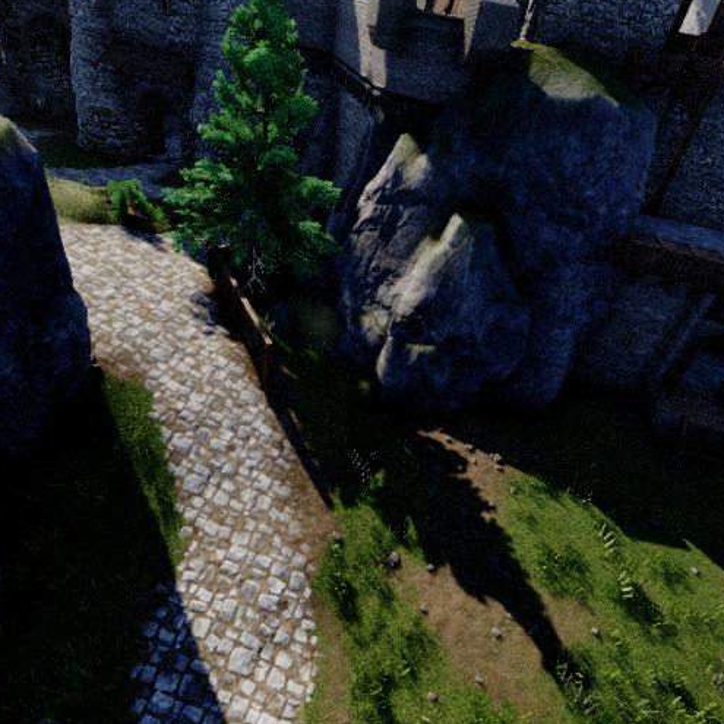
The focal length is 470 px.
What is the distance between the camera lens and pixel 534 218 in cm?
1464

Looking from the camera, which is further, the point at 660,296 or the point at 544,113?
the point at 660,296

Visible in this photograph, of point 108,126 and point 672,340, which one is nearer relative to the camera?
point 672,340

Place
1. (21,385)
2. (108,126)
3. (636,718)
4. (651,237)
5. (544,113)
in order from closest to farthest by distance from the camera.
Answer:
(21,385) < (636,718) < (544,113) < (651,237) < (108,126)

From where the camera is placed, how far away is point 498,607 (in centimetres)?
1117

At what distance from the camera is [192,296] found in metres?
16.0

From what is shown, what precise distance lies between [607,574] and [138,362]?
13556 mm

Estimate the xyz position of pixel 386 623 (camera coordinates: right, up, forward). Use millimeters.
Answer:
(573, -5696, 10647)

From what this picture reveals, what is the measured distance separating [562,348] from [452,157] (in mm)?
7460

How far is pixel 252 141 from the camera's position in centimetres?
1474

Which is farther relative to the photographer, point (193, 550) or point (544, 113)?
point (544, 113)

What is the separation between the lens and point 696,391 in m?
17.1

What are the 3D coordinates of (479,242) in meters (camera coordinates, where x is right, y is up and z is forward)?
(3.66, 3.76, 14.20)

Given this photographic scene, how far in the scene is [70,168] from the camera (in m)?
27.0

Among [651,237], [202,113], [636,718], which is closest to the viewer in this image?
[636,718]

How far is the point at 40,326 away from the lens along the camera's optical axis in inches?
340

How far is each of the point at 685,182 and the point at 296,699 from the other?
74.3ft

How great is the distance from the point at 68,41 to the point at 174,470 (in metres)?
39.2

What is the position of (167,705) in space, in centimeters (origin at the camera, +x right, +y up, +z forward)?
(-352, -623, 914)

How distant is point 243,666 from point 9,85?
1680 inches

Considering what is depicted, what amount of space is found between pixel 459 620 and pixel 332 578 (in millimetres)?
3015

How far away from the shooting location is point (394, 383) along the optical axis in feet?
51.9

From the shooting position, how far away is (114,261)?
1609 cm
